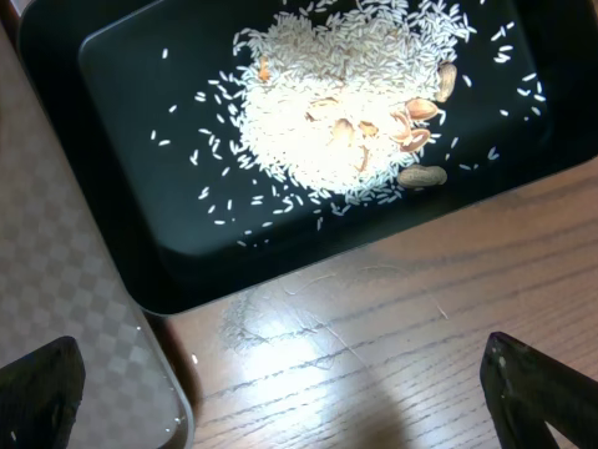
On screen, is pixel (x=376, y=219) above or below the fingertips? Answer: above
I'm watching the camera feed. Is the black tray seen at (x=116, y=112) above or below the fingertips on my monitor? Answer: above
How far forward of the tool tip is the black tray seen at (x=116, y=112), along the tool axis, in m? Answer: 0.190
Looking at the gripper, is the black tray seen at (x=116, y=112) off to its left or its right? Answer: left
